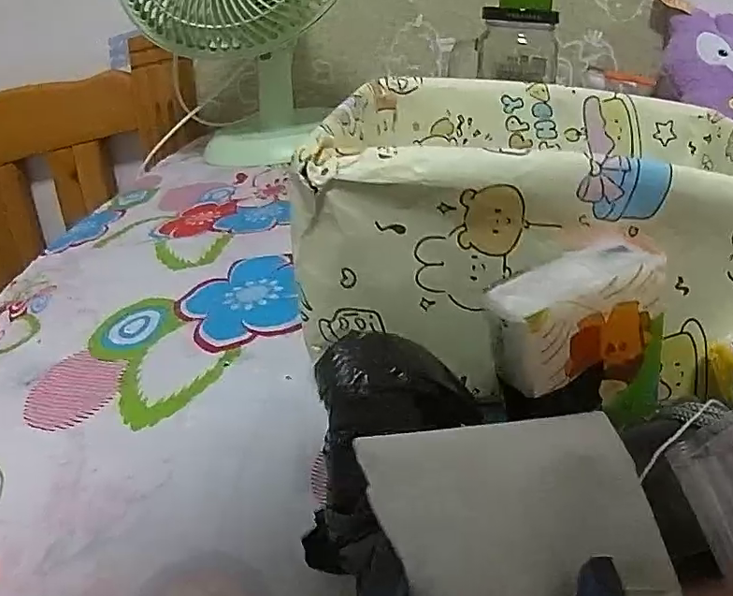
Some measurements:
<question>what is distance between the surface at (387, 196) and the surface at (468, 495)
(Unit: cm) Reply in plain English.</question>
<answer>The Euclidean distance from the surface at (387, 196) to the surface at (468, 495) measures 9.1 centimeters.</answer>
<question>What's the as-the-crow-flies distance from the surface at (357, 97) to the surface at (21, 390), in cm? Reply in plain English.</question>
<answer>Measured point to point, the surface at (357, 97) and the surface at (21, 390) are 21.5 centimeters apart.</answer>
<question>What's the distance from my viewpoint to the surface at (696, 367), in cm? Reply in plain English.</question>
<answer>The distance between the lens and the surface at (696, 367) is 18.7 centimeters.</answer>
